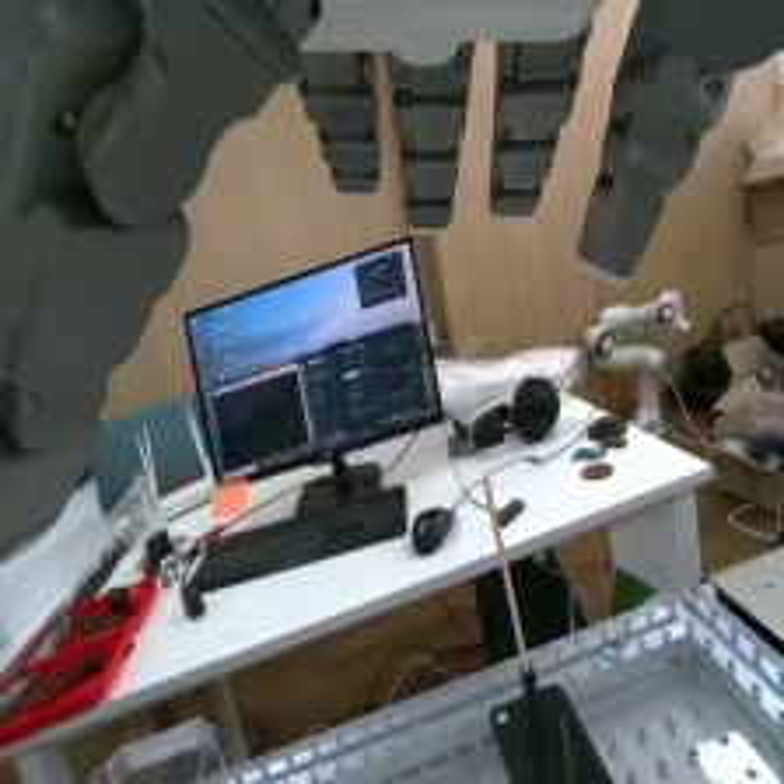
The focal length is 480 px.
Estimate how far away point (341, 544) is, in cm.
90.4
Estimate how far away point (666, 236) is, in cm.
284.7
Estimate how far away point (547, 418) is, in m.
1.060
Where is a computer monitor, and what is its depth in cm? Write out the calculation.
Position in the image: (334, 362)
Opposite edges: (200, 403), (433, 357)
Size in the image = √((433 − 200)² + (403 − 357)²) = 237 px
Actual size ≈ 54.2 cm
Depth = focal length × actual size ÷ size in the image = 480 × 54.2 ÷ 237 = 109.8 cm
